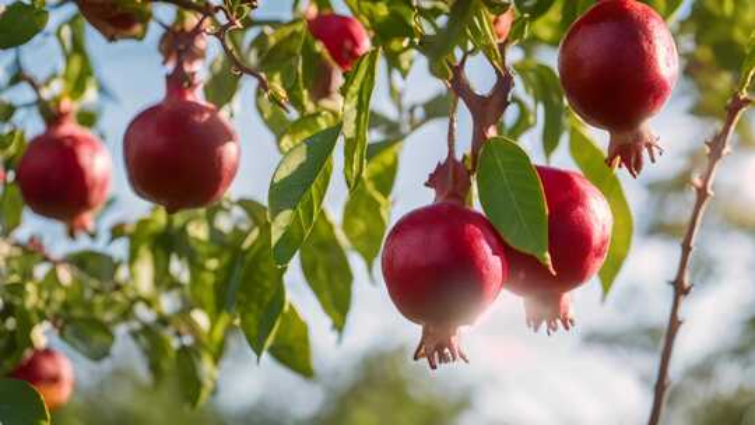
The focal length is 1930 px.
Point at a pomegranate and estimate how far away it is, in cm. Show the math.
Position in the image: (443, 266)
Opposite edges: (435, 366), (452, 160)
Size in the image = √((452 − 435)² + (366 − 160)²) = 207 px
True size ≈ 12.6 cm
Depth = focal length × true size / size in the image = 1930 × 12.6 / 207 = 117.5 cm
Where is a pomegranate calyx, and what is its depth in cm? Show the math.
Position in the image: (632, 148)
Opposite edges: (606, 160), (657, 139)
Size in the image = √((657 − 606)² + (160 − 139)²) = 55 px
True size ≈ 3.5 cm
Depth = focal length × true size / size in the image = 1930 × 3.5 / 55 = 122.8 cm
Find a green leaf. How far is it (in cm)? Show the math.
Position in the image: (611, 195)
Opposite edges: (575, 119), (607, 295)
Size in the image = √((607 − 575)² + (295 − 119)²) = 179 px
True size ≈ 13.5 cm
Depth = focal length × true size / size in the image = 1930 × 13.5 / 179 = 145.6 cm
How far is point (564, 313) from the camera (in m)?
1.26
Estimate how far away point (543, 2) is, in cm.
123.6
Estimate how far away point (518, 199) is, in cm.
114.4
